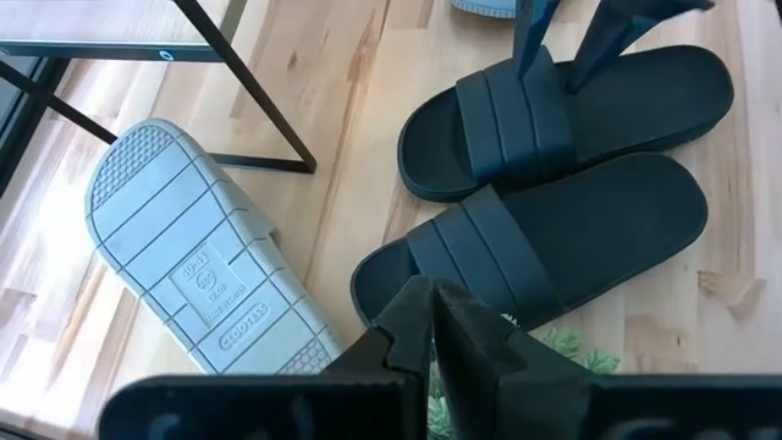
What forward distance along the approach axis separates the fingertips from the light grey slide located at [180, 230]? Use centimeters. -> 16
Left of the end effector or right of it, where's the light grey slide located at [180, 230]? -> left
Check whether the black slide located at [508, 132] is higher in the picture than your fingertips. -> yes
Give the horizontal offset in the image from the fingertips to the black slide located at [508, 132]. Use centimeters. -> right by 7
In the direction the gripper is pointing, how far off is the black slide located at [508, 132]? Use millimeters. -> 171
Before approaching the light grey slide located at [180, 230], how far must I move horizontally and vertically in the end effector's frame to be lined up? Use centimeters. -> left by 16 / down by 4
